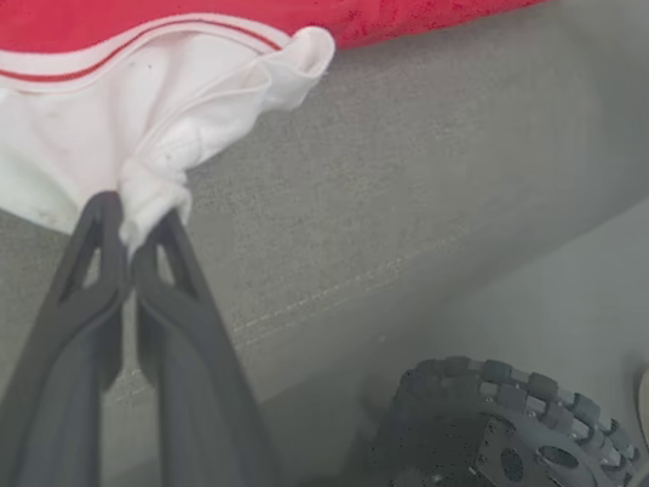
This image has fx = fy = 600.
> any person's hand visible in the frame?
No
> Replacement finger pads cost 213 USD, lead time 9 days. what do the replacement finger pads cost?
The replacement finger pads cost 213 USD.
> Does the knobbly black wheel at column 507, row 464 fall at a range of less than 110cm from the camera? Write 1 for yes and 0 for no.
1
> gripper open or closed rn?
Closed, pinching fabric
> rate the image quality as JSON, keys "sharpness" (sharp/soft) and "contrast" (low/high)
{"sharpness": "soft", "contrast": "low"}
